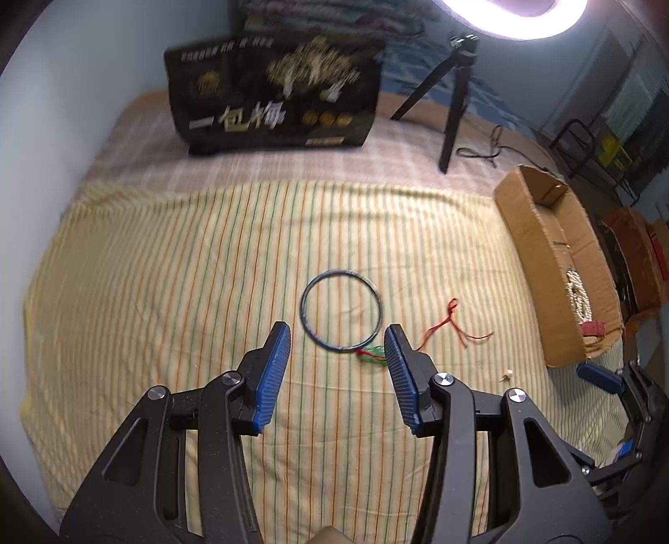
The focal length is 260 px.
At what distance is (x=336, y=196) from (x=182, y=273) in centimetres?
16.8

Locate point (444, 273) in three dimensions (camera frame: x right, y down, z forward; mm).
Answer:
(110, 9, 242)

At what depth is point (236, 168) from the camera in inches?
10.49

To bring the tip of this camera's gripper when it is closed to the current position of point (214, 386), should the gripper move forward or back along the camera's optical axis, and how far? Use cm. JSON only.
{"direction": "back", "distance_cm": 5.6}

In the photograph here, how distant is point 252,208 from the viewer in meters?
0.241

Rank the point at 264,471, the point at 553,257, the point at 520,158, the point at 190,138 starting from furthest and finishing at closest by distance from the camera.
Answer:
1. the point at 520,158
2. the point at 190,138
3. the point at 553,257
4. the point at 264,471

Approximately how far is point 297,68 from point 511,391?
0.982 feet

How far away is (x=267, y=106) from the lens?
23.8 cm

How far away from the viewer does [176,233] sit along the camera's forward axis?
0.216 m

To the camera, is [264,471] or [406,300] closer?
[264,471]

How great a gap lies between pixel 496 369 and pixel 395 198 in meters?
0.211

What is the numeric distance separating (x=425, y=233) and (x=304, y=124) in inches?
7.20

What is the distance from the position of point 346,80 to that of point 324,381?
0.962 feet

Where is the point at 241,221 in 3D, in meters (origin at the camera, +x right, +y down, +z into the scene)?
(-0.089, -0.040, 0.233)

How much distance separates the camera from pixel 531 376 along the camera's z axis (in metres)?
0.200

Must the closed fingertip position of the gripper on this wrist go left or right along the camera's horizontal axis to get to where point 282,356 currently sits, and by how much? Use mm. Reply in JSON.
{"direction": "left", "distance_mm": 22}

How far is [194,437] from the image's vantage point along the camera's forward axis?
0.465ft

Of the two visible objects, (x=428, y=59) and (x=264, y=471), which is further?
(x=428, y=59)

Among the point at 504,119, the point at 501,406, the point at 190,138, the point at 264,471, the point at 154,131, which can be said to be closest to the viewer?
the point at 501,406

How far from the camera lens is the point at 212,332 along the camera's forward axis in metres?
0.185

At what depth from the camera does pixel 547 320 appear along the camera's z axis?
8.45 inches

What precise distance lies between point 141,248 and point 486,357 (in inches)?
13.87

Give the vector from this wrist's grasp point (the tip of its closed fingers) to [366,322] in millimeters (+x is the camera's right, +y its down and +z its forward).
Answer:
(26, 13, 80)

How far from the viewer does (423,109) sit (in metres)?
0.403

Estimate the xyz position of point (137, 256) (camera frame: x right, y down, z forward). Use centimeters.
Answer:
(-19.1, -0.7, 19.7)

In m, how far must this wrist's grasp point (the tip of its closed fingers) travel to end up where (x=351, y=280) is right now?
0.097

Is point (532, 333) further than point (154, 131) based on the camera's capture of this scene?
No
